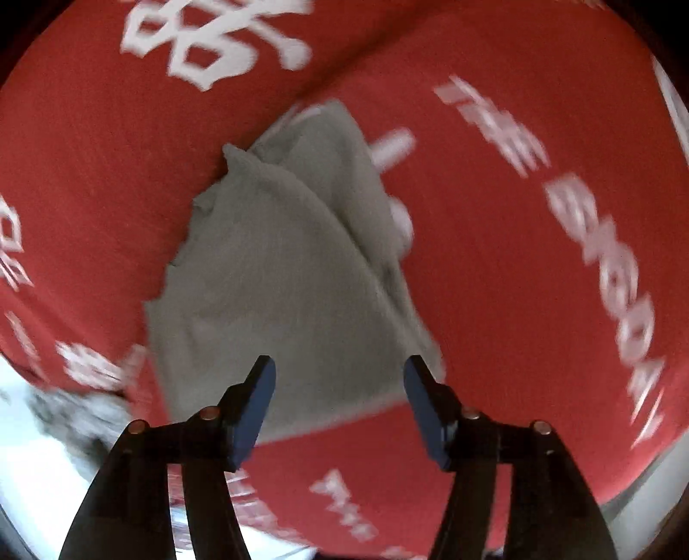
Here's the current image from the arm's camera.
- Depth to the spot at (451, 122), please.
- 6.5 inches
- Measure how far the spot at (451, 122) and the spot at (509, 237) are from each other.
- 4.0 inches
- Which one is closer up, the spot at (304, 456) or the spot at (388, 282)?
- The spot at (388, 282)
